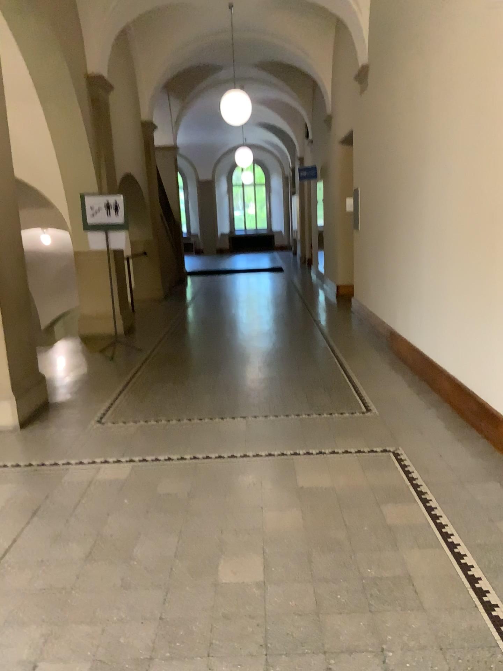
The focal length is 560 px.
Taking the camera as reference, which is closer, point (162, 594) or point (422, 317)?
point (162, 594)

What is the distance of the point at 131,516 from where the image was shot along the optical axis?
2.85m

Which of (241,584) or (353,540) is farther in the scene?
(353,540)

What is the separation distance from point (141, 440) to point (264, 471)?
3.32ft

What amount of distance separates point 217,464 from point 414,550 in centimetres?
136

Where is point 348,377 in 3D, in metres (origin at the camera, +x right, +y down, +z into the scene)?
(0.86, 0.43, 4.90)

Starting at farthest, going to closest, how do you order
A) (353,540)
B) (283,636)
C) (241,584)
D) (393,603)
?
1. (353,540)
2. (241,584)
3. (393,603)
4. (283,636)

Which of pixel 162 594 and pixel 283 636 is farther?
pixel 162 594

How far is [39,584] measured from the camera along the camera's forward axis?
235 cm

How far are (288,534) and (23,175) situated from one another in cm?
355

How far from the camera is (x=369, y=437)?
3.74 meters

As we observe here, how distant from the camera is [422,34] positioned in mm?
4633

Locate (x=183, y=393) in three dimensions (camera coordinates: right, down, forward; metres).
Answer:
(-0.57, 0.56, 4.78)

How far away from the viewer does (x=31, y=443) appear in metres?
3.92

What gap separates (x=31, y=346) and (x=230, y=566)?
2.81 metres

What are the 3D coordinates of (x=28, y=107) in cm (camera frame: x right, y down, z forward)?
(-180, -179, 454)

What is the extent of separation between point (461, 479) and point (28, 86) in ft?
14.4

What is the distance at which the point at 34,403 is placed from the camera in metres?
4.41

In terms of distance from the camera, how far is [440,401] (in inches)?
170

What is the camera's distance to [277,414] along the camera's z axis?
425cm

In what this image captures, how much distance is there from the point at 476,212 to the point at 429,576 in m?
2.47

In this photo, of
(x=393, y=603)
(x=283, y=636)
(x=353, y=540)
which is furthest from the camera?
(x=353, y=540)

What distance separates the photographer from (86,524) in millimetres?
2801
